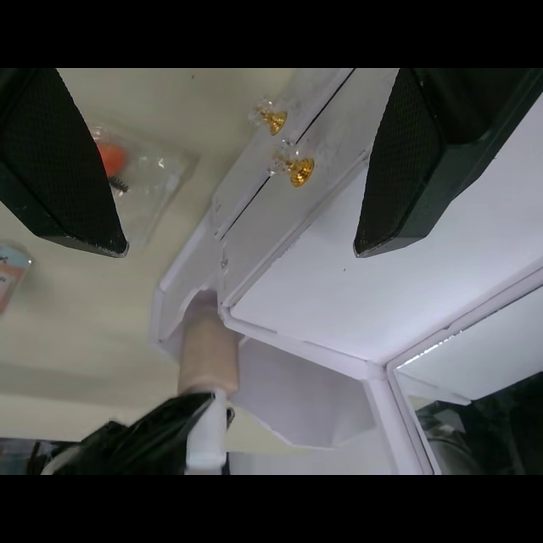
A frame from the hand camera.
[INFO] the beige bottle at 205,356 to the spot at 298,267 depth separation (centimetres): 8.4
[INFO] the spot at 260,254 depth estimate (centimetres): 16.2
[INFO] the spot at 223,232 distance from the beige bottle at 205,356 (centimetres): 9.1
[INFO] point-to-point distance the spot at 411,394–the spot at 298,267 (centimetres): 14.6
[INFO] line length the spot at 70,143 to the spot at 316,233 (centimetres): 9.5
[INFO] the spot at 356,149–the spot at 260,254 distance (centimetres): 6.4
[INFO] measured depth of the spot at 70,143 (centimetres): 7.3
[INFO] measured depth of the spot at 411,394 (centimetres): 23.5
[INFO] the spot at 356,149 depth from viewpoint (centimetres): 12.9
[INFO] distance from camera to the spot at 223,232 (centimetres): 21.2
